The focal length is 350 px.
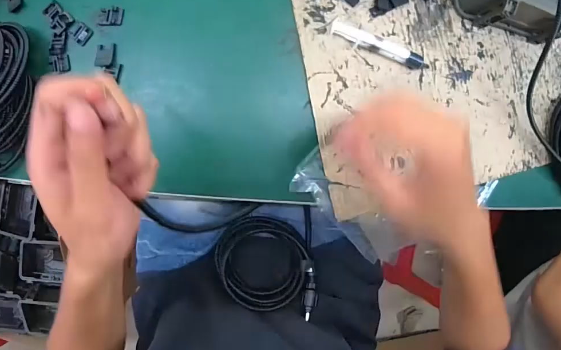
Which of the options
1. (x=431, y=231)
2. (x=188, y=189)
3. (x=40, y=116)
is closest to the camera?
(x=40, y=116)

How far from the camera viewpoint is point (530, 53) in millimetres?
378

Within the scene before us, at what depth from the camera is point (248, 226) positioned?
0.48 metres

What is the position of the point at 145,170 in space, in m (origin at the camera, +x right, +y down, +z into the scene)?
(-0.083, -0.002, 0.206)

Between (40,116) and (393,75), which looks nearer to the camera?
(40,116)

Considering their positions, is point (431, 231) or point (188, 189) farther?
point (188, 189)

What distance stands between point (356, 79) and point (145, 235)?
37.7 centimetres

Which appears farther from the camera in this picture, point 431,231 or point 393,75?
point 393,75

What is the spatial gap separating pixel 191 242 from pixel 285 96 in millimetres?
258

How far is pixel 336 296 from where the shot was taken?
46.5 cm

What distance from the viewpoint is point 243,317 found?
1.302ft

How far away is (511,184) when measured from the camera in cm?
38.2

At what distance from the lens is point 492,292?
0.28 m

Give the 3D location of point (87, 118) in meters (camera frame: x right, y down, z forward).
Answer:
(-0.090, -0.026, 0.147)

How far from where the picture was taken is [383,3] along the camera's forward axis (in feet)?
1.14

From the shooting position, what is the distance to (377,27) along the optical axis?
0.35m

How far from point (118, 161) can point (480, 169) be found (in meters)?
0.38

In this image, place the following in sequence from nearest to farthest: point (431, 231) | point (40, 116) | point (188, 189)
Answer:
point (40, 116) < point (431, 231) < point (188, 189)

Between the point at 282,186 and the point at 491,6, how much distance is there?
0.32 meters

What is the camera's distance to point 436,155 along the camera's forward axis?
0.21 meters

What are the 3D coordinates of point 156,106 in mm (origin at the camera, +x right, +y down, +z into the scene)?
(-128, -71, 345)

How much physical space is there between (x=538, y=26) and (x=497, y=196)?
0.770 ft

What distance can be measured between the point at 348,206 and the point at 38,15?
1.371 ft
